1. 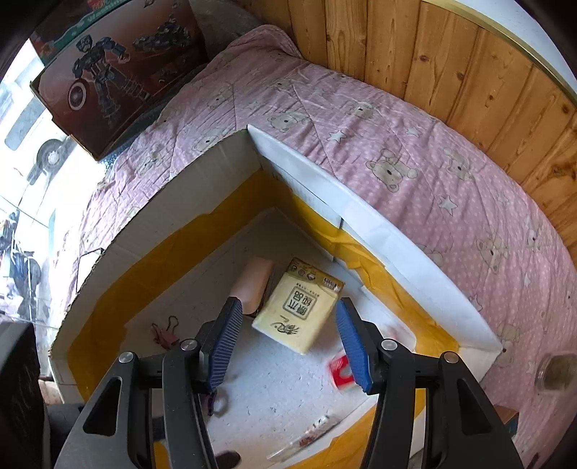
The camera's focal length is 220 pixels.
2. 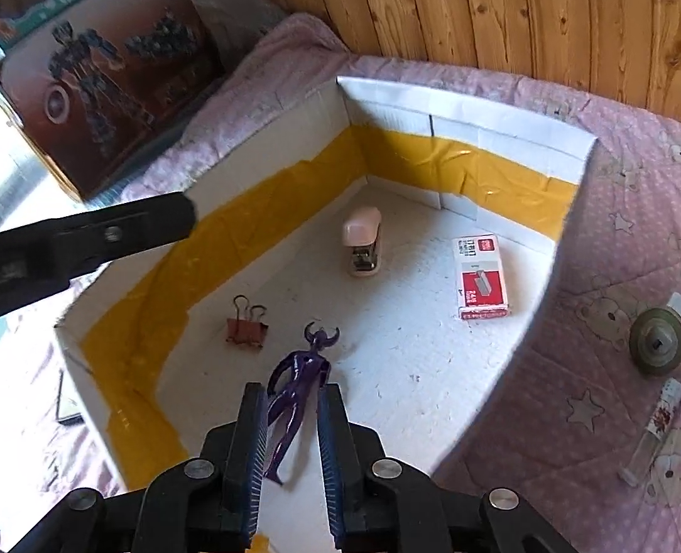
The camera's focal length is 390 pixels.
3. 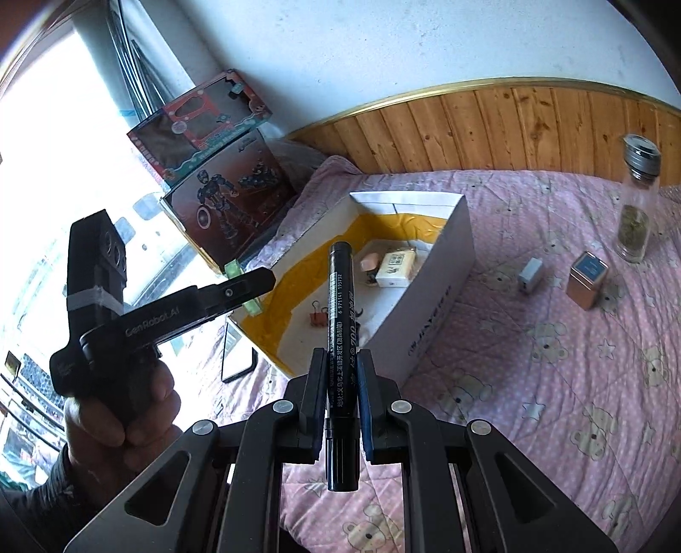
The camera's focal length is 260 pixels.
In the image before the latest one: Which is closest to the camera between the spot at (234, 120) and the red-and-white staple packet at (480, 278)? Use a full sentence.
Of the spot at (234, 120) and the red-and-white staple packet at (480, 278), nearest the camera position is the red-and-white staple packet at (480, 278).

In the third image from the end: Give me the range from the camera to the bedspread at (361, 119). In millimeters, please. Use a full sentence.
Seen from the camera, the bedspread at (361, 119) lies at a depth of 287 millimeters.

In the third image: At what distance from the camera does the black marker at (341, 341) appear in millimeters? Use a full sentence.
The black marker at (341, 341) has a depth from the camera of 115 millimeters.

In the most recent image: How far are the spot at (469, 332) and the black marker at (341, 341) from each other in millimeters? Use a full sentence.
A straight line from the spot at (469, 332) to the black marker at (341, 341) would be 263 millimeters long.

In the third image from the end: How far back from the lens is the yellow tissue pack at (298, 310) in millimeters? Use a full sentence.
The range from the camera to the yellow tissue pack at (298, 310) is 178 millimeters.

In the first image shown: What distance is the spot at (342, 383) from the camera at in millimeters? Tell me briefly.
The depth of the spot at (342, 383) is 171 millimeters.

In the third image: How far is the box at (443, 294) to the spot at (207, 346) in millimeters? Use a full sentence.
The distance separating the box at (443, 294) and the spot at (207, 346) is roughly 618 millimeters.

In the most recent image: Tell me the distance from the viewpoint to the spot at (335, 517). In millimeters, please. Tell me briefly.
The depth of the spot at (335, 517) is 220 millimeters.

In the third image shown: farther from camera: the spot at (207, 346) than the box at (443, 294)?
yes

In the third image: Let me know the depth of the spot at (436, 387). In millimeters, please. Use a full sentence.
Looking through the camera, the spot at (436, 387) is about 288 millimeters away.

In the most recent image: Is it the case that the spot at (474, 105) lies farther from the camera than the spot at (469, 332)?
yes

